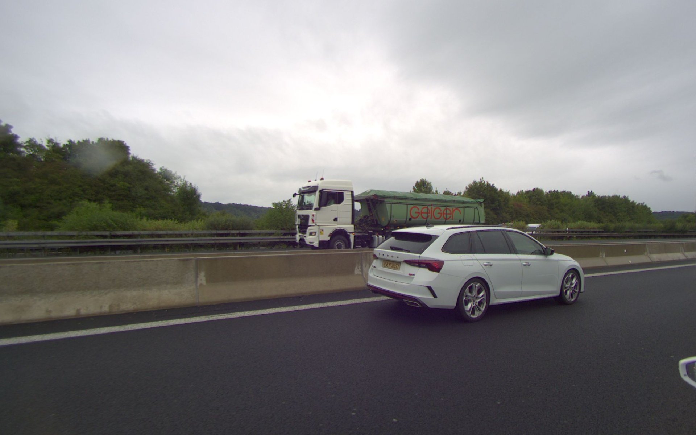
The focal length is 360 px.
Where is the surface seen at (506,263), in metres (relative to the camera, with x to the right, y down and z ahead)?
(2.61, 0.69, 5.96)

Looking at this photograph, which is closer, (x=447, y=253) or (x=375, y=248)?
(x=375, y=248)

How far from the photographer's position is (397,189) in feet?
65.2

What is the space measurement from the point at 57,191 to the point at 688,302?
154 ft

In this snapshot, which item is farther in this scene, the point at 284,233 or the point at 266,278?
the point at 284,233

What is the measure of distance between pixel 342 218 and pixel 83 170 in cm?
3634

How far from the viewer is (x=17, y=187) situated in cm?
3415

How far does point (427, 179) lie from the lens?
240ft

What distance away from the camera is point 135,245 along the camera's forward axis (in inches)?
769

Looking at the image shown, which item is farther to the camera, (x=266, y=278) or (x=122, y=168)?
(x=122, y=168)

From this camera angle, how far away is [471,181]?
71.7 meters

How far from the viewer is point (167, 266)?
244 inches

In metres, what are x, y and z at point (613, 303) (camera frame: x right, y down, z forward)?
(4.93, 1.49, 6.68)

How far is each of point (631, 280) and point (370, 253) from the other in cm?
858

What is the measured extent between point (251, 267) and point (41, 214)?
39.0 metres

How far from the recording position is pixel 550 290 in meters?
6.64

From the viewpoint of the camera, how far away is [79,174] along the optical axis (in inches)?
1542

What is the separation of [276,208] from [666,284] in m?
19.9

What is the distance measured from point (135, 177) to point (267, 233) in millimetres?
28576

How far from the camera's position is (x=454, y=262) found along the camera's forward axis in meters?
5.34

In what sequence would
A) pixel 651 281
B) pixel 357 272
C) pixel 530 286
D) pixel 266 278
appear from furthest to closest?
pixel 651 281 → pixel 266 278 → pixel 530 286 → pixel 357 272

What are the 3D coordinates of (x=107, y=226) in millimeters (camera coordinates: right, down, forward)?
(-12807, 337, 18835)

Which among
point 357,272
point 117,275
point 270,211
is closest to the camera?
point 357,272
